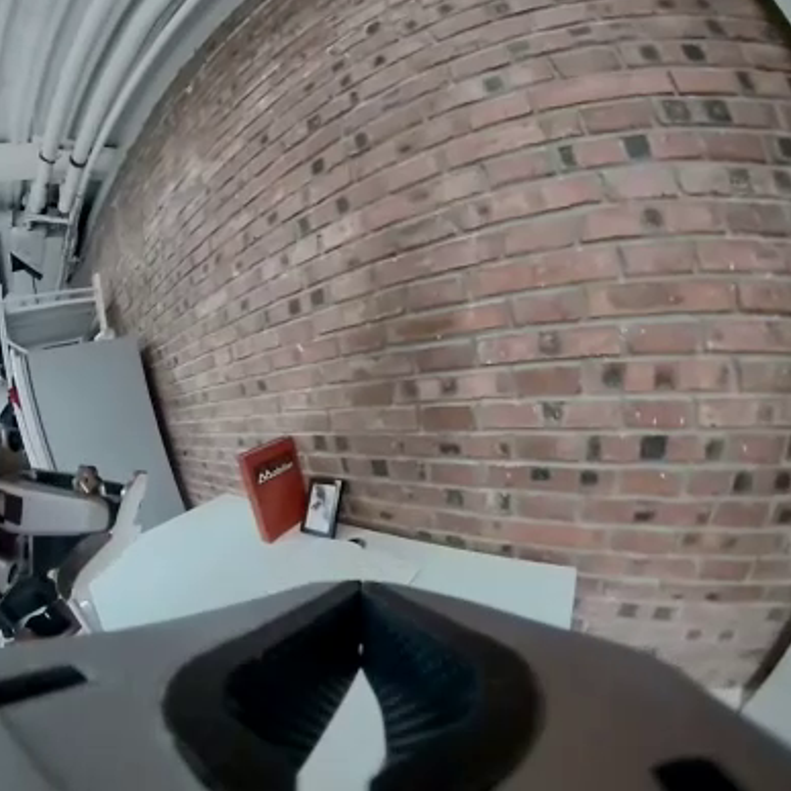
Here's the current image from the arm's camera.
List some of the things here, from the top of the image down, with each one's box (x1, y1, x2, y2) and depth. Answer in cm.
1. red book: [237, 437, 307, 542]; 78.0 cm
2. black picture frame: [300, 476, 345, 540]; 78.6 cm

